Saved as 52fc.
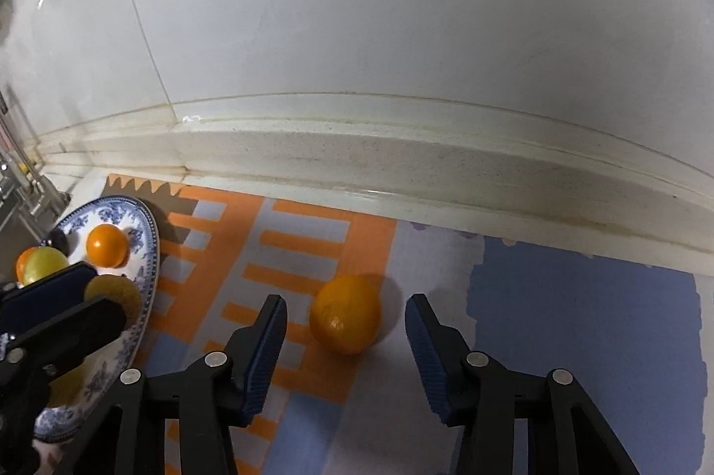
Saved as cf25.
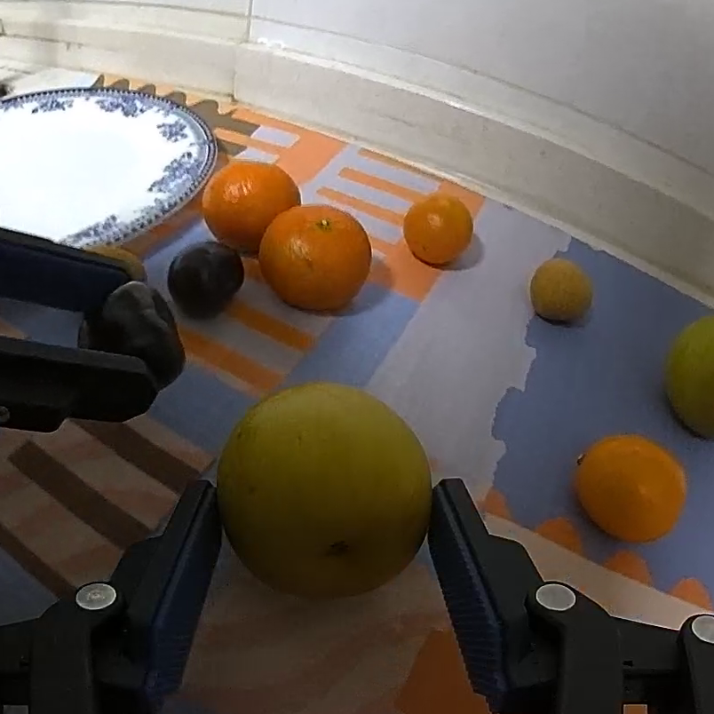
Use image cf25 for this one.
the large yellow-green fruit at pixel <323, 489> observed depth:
4 inches.
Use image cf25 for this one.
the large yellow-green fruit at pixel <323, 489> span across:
2 inches.
